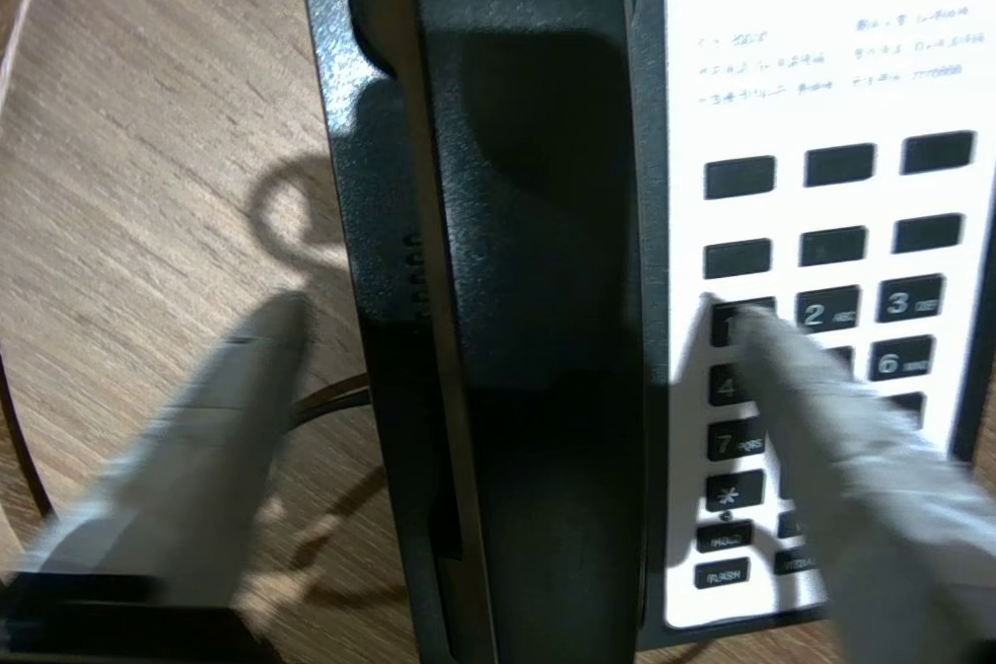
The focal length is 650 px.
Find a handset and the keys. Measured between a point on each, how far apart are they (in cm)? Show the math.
Handset: at (540, 281), depth: about 11.6 cm
Keys: at (825, 311), depth: about 14.8 cm
Offset across the image: about 6.9 cm
Depth offset = 14.8 - 11.6 = 3.2 cm
Distance = sqrt(offset across the image^2 + depth offset^2) = sqrt(6.9^2 + 3.2^2) = 7.6 cm
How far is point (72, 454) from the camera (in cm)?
19.7
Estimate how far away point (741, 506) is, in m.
0.164
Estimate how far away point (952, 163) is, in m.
0.140
